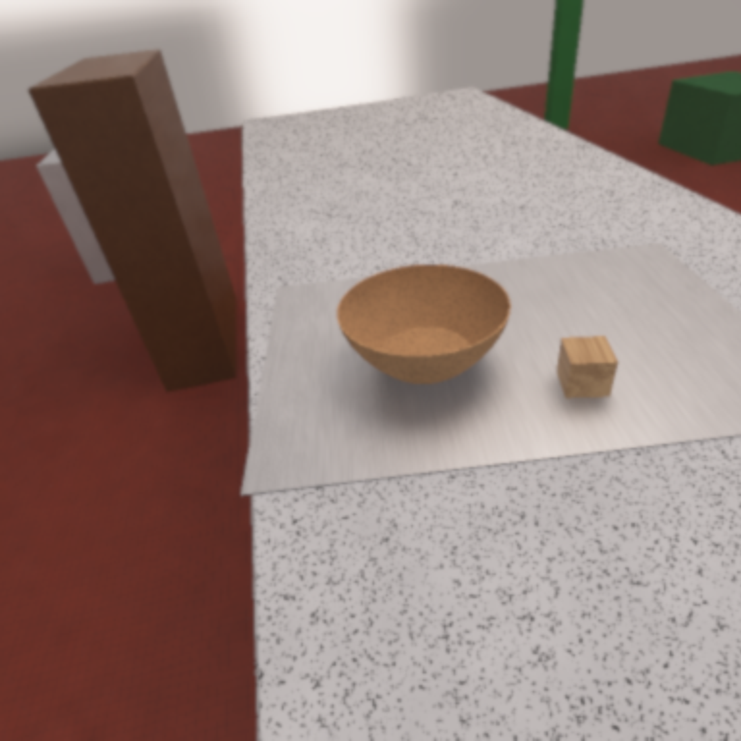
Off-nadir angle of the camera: 52 deg
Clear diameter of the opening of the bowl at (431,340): 13.5 centimeters
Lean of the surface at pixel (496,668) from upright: 90 deg
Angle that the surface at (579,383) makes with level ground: 90 deg
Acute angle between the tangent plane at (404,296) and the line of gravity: 31 deg
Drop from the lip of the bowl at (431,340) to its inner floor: 4.8 centimeters
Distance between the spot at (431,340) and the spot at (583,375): 13.5 centimeters
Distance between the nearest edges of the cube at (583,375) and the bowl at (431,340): 4.2 centimeters
